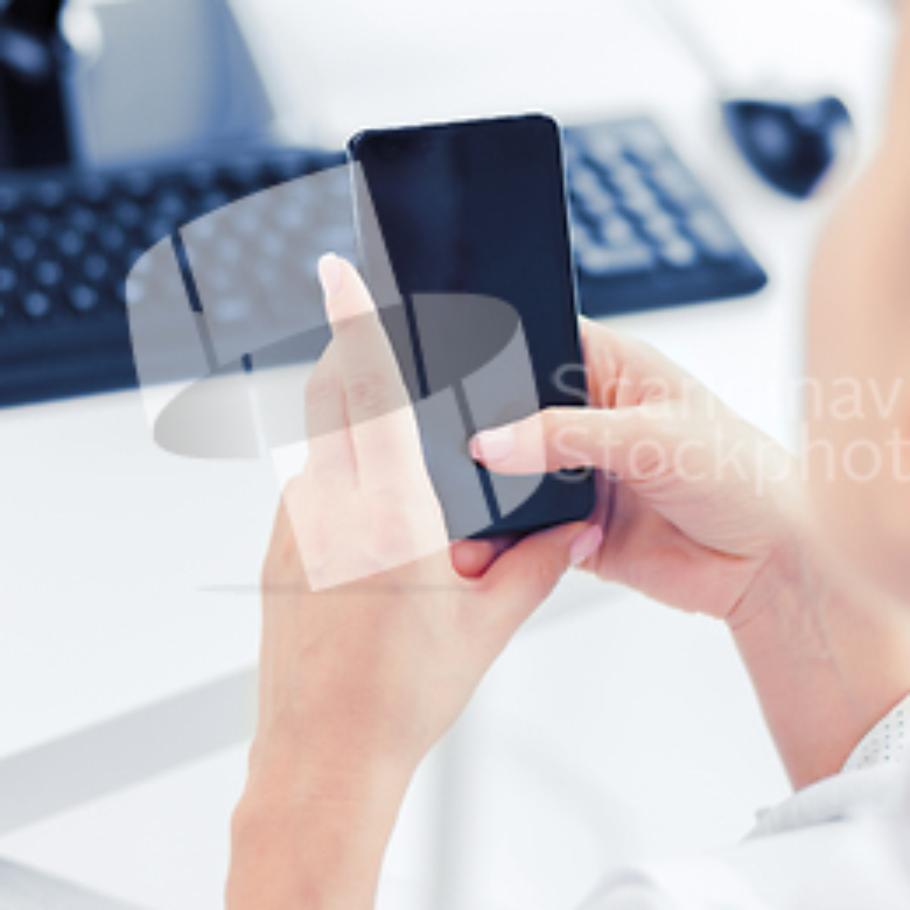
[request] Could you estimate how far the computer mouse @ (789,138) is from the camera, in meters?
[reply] Around 1.108 meters.
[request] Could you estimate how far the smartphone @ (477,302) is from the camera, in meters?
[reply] Around 0.899 meters.
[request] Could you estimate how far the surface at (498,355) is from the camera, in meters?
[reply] Around 0.905 meters.
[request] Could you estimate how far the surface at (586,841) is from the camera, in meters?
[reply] Around 1.402 meters.
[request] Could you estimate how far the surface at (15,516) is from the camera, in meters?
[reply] Around 0.927 meters.
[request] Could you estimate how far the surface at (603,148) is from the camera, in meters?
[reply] Around 1.094 meters.
